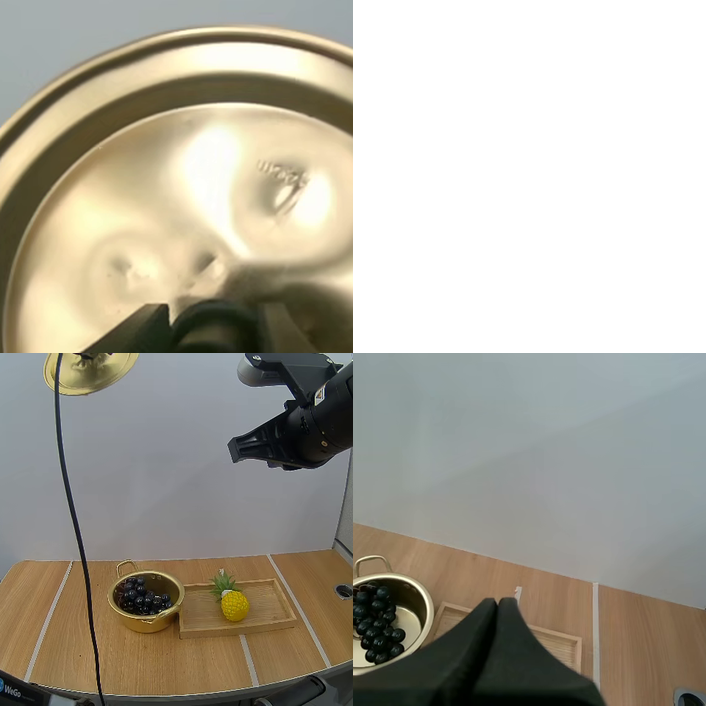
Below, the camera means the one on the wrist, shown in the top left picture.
(1) how far away is the lid at [233, 183] from the camera in this shot
(A) 382 millimeters (B) 649 millimeters (C) 132 millimeters (D) 225 millimeters
Solution: (C) 132 millimeters
(2) Pick the farther one: pixel [307, 352] or pixel [54, 166].
(A) pixel [307, 352] (B) pixel [54, 166]
Solution: (B) pixel [54, 166]
(3) Is the gap between the camera and pixel [21, 157] smaller than 80 millimeters?
(A) No (B) Yes
Solution: (A) No
(4) For the log: distance between pixel [43, 352] and the lid at [233, 183]?
(A) 78 millimeters (B) 44 millimeters
Solution: (A) 78 millimeters
(5) If you measured straight from pixel [307, 352] to pixel [175, 240] with a ruler, what would you get?
(A) 58 millimeters (B) 96 millimeters
Solution: (A) 58 millimeters
(6) What depth would a depth sensor at the camera report for pixel [109, 319]?
(A) 87 millimeters (B) 143 millimeters
Solution: (B) 143 millimeters
(7) From where this photo was taken, how far away is pixel [175, 240]?
(A) 138 millimeters (B) 79 millimeters
Solution: (A) 138 millimeters
